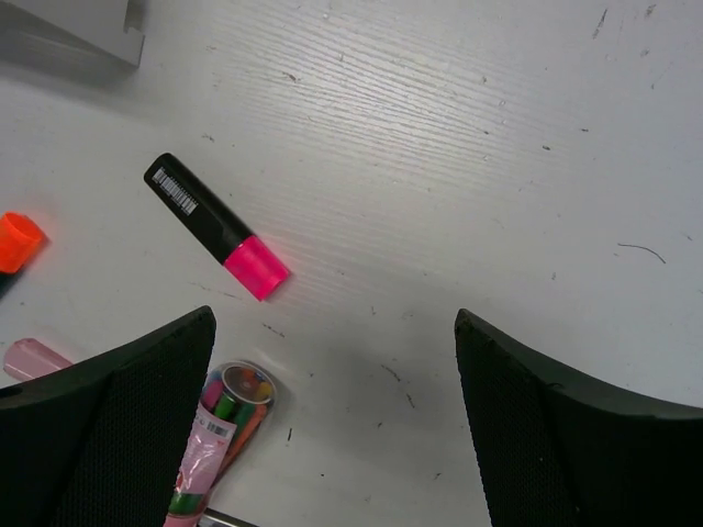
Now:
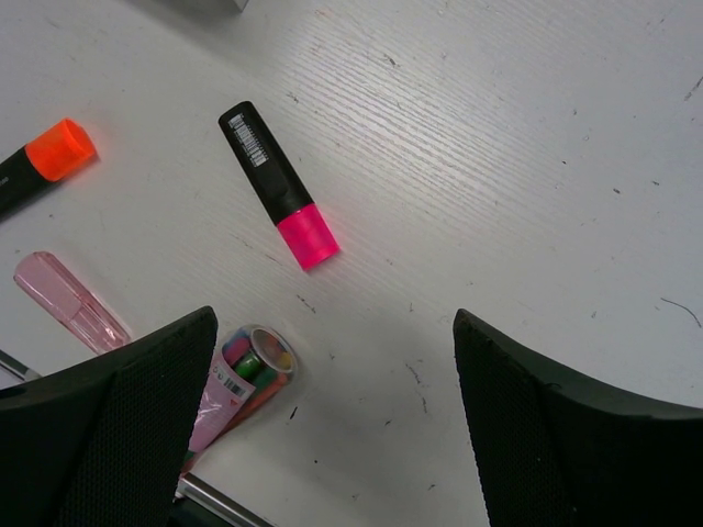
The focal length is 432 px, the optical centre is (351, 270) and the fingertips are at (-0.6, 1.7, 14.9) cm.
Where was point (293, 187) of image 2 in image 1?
[229, 225]
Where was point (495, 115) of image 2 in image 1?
[407, 104]
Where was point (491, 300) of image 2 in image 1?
[448, 285]
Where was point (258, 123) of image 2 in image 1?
[181, 171]
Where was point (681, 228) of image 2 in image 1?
[621, 169]
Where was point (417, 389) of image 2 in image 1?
[400, 386]
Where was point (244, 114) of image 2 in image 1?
[165, 167]
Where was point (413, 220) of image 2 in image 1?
[352, 226]
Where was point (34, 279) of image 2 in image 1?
[22, 366]
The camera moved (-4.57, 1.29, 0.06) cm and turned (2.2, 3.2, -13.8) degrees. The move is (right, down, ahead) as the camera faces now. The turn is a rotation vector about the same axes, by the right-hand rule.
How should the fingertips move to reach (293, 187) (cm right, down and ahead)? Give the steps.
In image 1: (229, 225)
Lens distortion: small
Corrected for the turn = (229, 225) rotated by (-2.2, -3.2, 13.8) degrees = (216, 210)
Parallax in x = 216 − 293 = -77 px
Pixels from centre = 216 − 351 = -135 px
Depth = (focal length × move right − pixels from centre × move ahead) ÷ parallax = (432 × (-4.57) − (-135) × 0.06) ÷ (-77) = (-1974.24 − (-8.1)) ÷ (-77) = -1966.14 ÷ (-77) = 25.5 cm
Right of the camera = (x − centre x) × depth ÷ focal length = (293 − 351) × 25.5 ÷ 432 = -3.4 cm
Down from the camera = (y − centre y) × depth ÷ focal length = (187 − 270) × 25.5 ÷ 432 = -4.9 cm
Offset = (right, down, depth) − fingertips = (-3.4, -4.9, 25.5) − (-0.6, 1.7, 14.9) = (-2.8, -6.6, 10.6) cm
Between the fingers? no
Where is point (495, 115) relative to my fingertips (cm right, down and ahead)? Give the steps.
In image 1: (407, 104)
Lens distortion: small
Corrected for the turn = (407, 104) rotated by (-2.2, -3.2, 13.8) degrees = (417, 139)
Parallax in x = 417 − 495 = -78 px
Pixels from centre = 417 − 351 = 66 px
Depth = (focal length × move right − pixels from centre × move ahead) ÷ parallax = (432 × (-4.57) − 66 × 0.06) ÷ (-78) = (-1974.24 − 3.96) ÷ (-78) = -1978.2 ÷ (-78) = 25.4 cm
Right of the camera = (x − centre x) × depth ÷ focal length = (495 − 351) × 25.4 ÷ 432 = 8.5 cm
Down from the camera = (y − centre y) × depth ÷ focal length = (115 − 270) × 25.4 ÷ 432 = -9.1 cm
Offset = (right, down, depth) − fingertips = (8.5, -9.1, 25.4) − (-0.6, 1.7, 14.9) = (9.1, -10.8, 10.5) cm
Between the fingers? no
